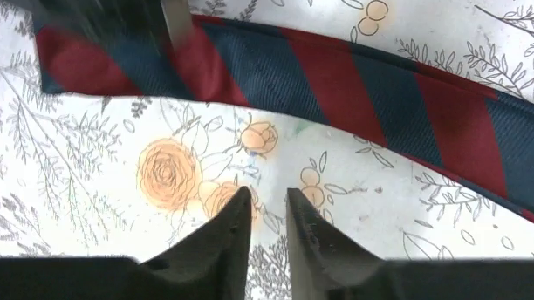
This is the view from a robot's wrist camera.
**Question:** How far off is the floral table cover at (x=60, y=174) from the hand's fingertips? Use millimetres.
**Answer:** ~149 millimetres

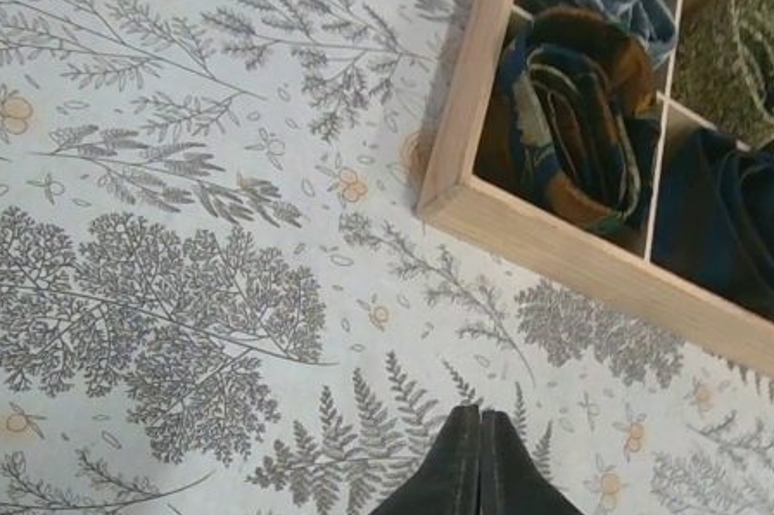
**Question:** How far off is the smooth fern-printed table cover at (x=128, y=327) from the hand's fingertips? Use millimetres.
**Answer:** ~216 millimetres

